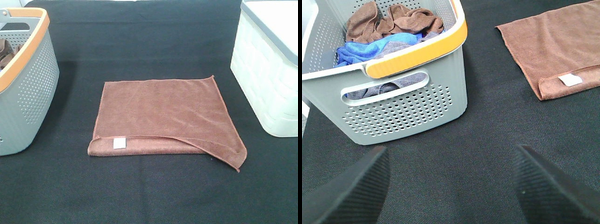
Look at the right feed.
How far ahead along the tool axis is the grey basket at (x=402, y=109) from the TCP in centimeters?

23.7

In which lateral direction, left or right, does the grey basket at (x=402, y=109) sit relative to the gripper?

left

